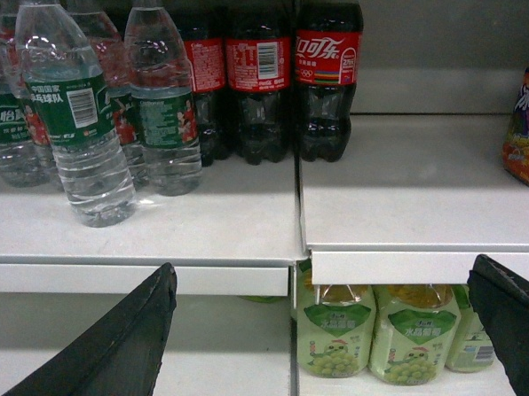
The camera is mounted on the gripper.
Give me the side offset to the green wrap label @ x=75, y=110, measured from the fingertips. 19.2 centimeters to the left
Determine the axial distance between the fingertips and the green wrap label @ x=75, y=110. ~21.3 centimeters
